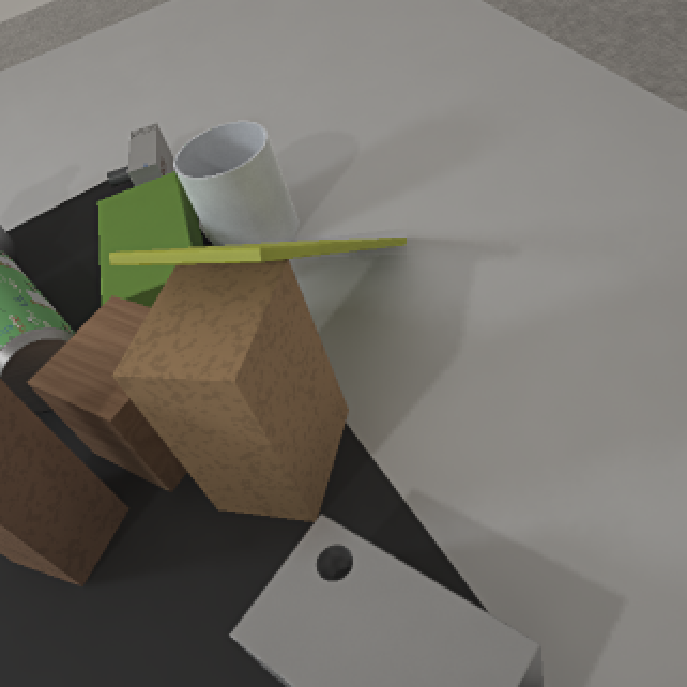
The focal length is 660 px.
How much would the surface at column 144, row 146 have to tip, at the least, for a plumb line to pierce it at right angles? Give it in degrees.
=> 1
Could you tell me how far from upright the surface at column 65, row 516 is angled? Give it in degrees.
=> 0
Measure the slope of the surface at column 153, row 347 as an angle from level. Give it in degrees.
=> 0
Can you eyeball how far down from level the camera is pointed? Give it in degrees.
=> 45
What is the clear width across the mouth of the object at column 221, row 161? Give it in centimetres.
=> 5.6
